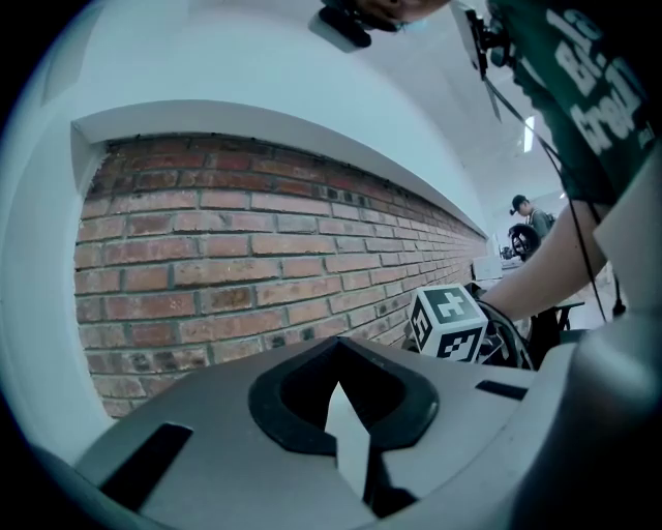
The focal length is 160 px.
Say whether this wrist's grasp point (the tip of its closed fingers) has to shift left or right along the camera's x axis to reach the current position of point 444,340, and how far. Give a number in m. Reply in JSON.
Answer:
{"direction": "right", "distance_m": 0.103}

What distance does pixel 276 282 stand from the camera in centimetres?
36.1

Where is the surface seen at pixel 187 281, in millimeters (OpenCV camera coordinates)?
(-304, 34, 256)

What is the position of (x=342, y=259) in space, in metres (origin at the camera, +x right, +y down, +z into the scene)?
(0.030, -0.017, 0.478)

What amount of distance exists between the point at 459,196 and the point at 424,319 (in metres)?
1.534

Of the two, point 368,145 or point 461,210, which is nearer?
point 368,145

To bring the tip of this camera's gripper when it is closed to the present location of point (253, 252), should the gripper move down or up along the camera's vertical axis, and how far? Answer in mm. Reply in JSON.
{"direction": "up", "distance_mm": 83}

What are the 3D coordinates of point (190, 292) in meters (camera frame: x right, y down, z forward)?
(-0.297, 0.058, 0.257)

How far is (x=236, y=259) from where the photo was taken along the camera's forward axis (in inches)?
12.57

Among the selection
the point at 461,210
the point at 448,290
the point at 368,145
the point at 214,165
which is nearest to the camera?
the point at 448,290

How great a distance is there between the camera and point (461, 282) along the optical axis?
1.154 m

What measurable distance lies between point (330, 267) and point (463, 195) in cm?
176.2

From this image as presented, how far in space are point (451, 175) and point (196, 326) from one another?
70.74 inches

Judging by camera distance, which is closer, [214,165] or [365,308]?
[214,165]

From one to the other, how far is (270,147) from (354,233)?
387 millimetres

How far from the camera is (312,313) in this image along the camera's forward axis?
0.399 metres

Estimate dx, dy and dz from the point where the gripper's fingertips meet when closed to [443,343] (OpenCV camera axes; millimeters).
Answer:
(103, 26, 19)

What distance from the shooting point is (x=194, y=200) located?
10.93 inches

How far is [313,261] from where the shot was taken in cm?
42.4

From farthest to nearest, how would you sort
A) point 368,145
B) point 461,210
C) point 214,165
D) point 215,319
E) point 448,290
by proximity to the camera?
point 461,210 > point 368,145 > point 214,165 > point 215,319 > point 448,290

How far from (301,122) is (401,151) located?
0.447 meters

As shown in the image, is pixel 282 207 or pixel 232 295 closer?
pixel 232 295

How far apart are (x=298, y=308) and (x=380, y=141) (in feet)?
1.983

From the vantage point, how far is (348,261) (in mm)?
488

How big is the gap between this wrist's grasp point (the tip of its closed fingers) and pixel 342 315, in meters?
0.352

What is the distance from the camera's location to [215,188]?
0.306m

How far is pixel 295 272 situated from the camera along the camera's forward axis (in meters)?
0.390
